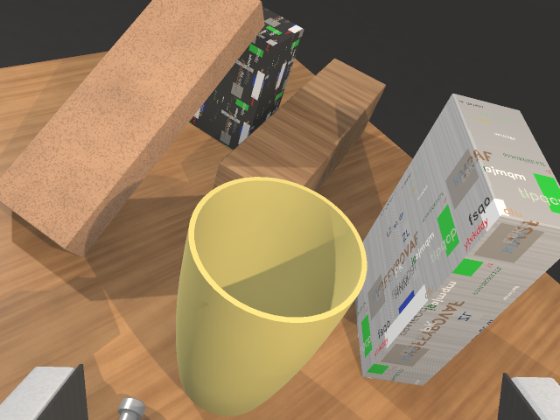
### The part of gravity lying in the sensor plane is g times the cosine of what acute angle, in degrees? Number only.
44

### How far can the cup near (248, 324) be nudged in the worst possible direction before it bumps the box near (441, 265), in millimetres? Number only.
56

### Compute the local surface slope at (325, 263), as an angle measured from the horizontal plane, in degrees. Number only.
88

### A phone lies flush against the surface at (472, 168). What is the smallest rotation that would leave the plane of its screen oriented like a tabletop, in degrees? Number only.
90

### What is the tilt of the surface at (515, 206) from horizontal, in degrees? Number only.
0

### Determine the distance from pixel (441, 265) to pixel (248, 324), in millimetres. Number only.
132

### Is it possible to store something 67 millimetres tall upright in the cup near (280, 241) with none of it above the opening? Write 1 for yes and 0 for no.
1

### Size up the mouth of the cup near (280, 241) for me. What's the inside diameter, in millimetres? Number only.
88

